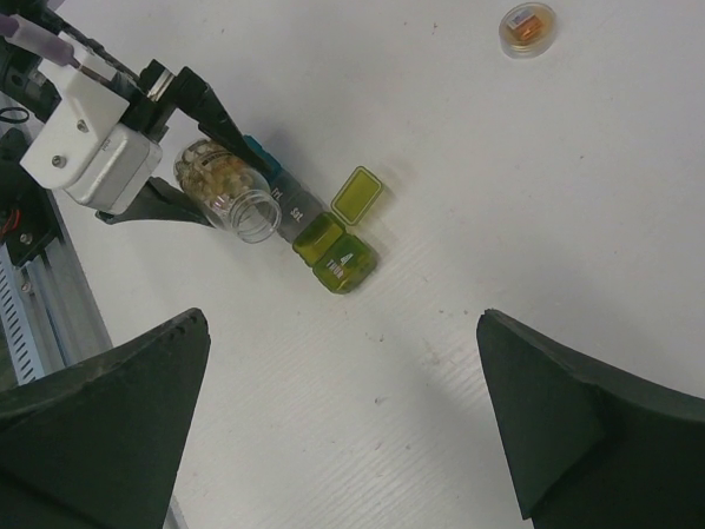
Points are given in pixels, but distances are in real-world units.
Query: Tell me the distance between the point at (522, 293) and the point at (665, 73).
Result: 17.6 cm
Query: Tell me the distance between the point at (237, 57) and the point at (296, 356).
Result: 31.3 cm
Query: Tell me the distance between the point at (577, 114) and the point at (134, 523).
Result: 34.3 cm
